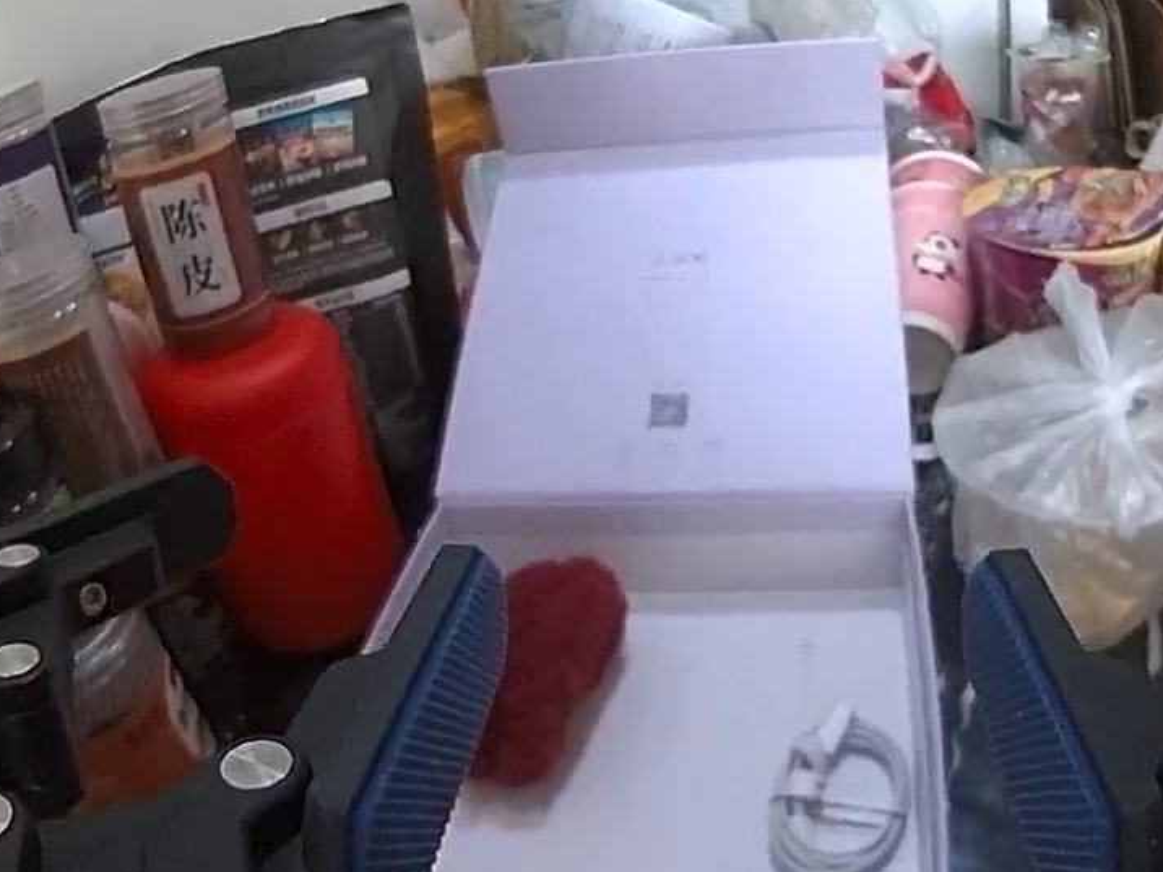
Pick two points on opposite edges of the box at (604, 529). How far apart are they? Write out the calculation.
Physical size ≈ 22.6 cm
Opposite edges: (424, 530), (913, 528)
Size in the image = √((913 − 424)² + (530 − 528)²) = 489 px
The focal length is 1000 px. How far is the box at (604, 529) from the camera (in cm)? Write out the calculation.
Distance from the camera = focal length × physical size / size in the image = 1000 × 22.6 / 489 = 46.2 cm
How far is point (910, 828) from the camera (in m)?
0.329
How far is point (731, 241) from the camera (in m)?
0.520
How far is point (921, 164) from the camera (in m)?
0.693
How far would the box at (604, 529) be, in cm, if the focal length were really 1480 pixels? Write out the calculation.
Distance from the camera = focal length × physical size / size in the image = 1480 × 22.6 / 489 = 68.4 cm
